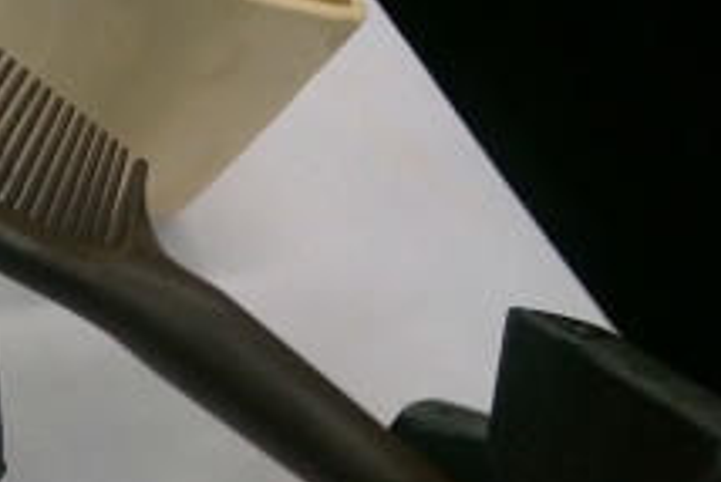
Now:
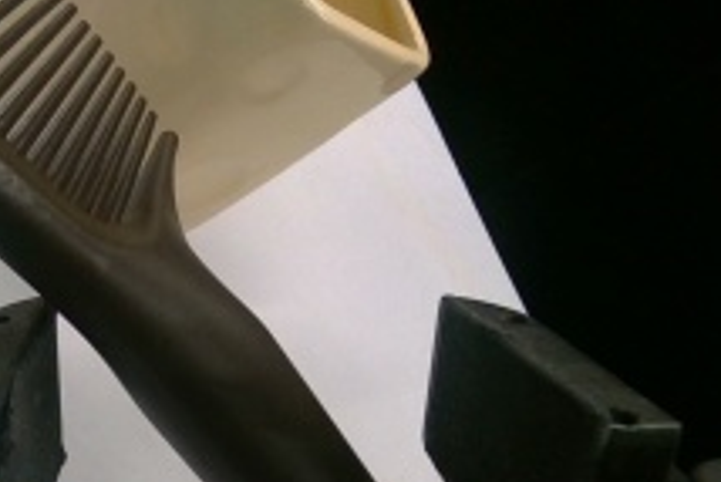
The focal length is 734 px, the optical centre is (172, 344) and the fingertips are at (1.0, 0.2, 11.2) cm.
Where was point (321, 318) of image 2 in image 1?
[326, 272]
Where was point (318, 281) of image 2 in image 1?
[317, 237]
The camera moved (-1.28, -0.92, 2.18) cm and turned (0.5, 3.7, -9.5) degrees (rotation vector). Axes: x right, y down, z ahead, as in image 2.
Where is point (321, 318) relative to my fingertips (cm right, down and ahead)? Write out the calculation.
Same point in image 1: (326, 272)
Lens distortion: small
Without the rotation = (326, 272) rotated by (-0.5, -3.7, 9.5) degrees = (286, 301)
Parallax in x = 286 - 321 = -35 px
Pixels from centre = 286 - 172 = 114 px
Depth = (focal length × move right - pixels from centre × move ahead) / parallax = (734 × (-1.28) - 114 × 2.18) / (-35) = (-939.52 - 248.52) / (-35) = -1188.04 / (-35) = 33.9 cm
Right of the camera = (x - centre x) × depth / focal length = (321 - 172) × 33.9 / 734 = 6.9 cm
Down from the camera = (y - centre y) × depth / focal length = (318 - 344) × 33.9 / 734 = -1.2 cm
From the fingertips = (right, down, depth) - fingertips = (6.9, -1.2, 33.9) - (1.0, 0.2, 11.2) = (5.9, -1.4, 22.7) cm
Would the fingertips close on that exact spot? no
